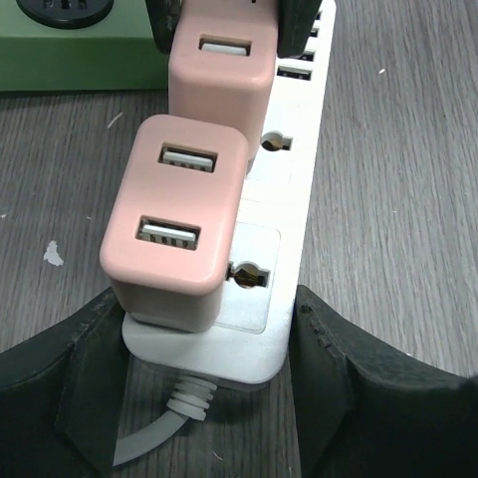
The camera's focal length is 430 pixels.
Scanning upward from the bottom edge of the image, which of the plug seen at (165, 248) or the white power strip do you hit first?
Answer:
the white power strip
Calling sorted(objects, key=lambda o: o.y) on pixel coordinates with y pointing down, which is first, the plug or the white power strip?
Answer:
the plug
